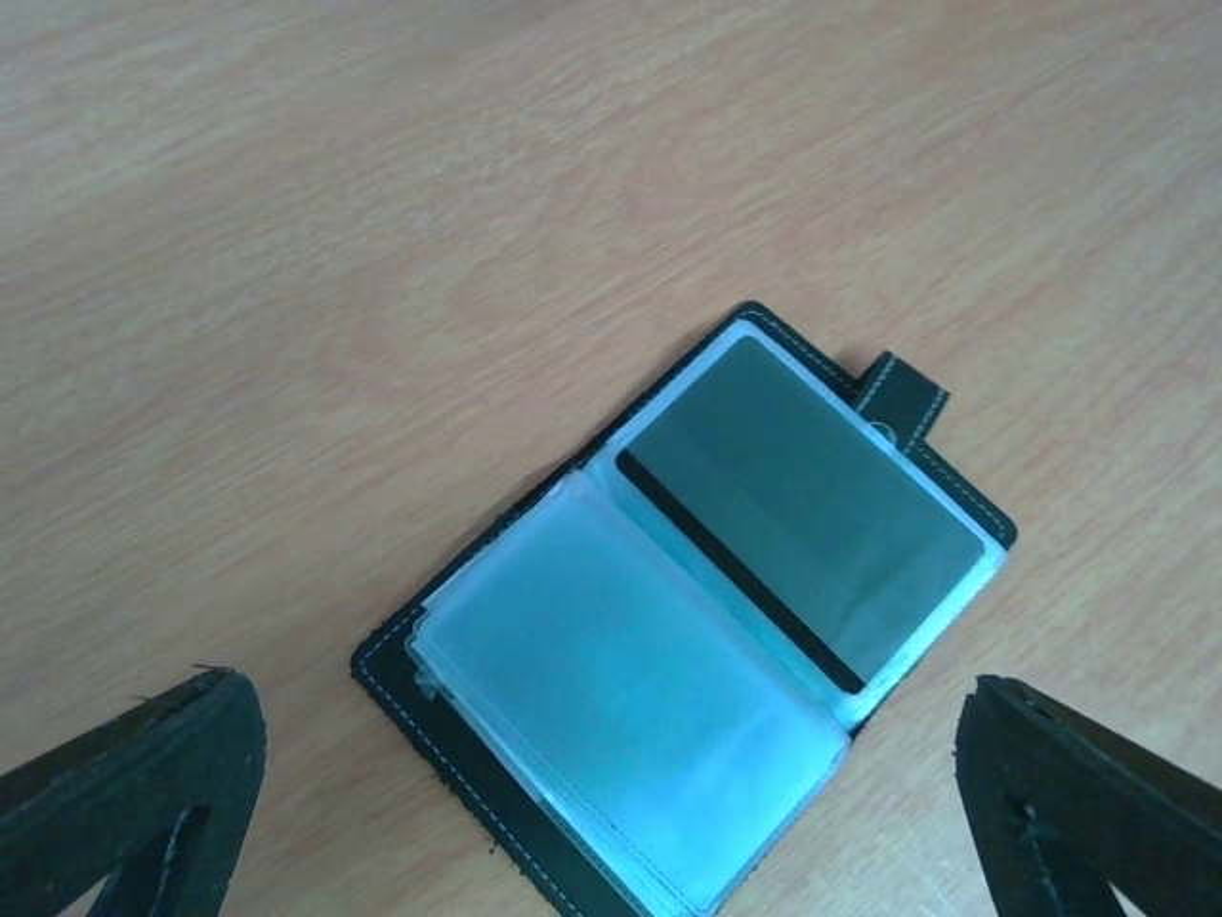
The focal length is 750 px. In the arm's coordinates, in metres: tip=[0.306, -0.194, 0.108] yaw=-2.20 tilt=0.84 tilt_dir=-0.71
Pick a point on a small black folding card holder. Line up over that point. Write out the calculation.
Small black folding card holder: at (638, 673)
Going straight down, the gripper lands at: (575, 732)
Offset right in the image ≈ 0.015 m
Offset up in the image ≈ 0.013 m
Image right, in the arm's axes = (cos(yaw), sin(yaw)) = (cos(-2.20), sin(-2.20)) = (-0.589, -0.808)
Image up, in the arm's axes = (-sin(yaw), cos(yaw)) = (0.808, -0.589)
Move = offset right · image right + offset up · image up = 0.015 · (-0.589, -0.808) + 0.013 · (0.808, -0.589) = (0.002, -0.020) m
New position = tip + move = (0.306, -0.194) + (0.002, -0.020) = (0.308, -0.214) m
Length of the move = √(0.002² + (-0.020)²) = 0.02010 m
Lined up already (within 0.02 m)? 0.02010 ≥ 0.02, so no
